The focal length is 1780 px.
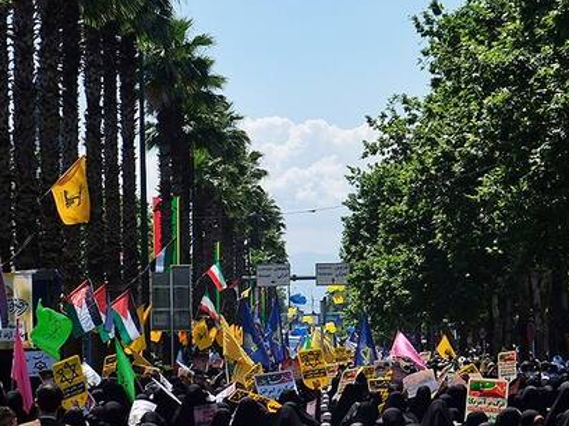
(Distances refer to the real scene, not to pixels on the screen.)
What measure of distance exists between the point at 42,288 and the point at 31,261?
0.90 meters

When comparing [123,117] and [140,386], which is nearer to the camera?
[140,386]

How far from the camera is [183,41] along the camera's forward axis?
61.4 metres

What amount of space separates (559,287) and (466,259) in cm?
656

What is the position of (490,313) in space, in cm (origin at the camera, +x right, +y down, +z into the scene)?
(819, 403, 7108)

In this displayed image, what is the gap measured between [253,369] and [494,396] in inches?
340

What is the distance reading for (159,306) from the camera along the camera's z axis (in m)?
43.8

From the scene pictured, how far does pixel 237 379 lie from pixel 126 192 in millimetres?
21855

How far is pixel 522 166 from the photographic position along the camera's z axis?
38169 mm

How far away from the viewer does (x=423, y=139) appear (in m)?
64.8

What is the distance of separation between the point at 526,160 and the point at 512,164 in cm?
157

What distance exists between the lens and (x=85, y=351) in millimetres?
40350

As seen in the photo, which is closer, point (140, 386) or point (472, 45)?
point (140, 386)

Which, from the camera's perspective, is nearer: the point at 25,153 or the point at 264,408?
the point at 264,408

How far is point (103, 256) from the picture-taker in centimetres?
4268

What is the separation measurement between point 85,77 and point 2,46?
44.0ft

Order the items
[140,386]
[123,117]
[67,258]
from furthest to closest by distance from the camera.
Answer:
[123,117]
[67,258]
[140,386]

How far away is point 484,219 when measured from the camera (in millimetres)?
57145

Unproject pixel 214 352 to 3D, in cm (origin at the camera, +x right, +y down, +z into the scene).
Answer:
(-269, 535, 6812)

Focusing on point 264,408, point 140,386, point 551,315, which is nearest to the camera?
point 264,408

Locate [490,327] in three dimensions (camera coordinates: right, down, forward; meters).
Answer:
(8.59, 4.80, 74.52)

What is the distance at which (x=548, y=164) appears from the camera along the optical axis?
3626cm

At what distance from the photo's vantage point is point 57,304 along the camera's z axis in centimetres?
3066
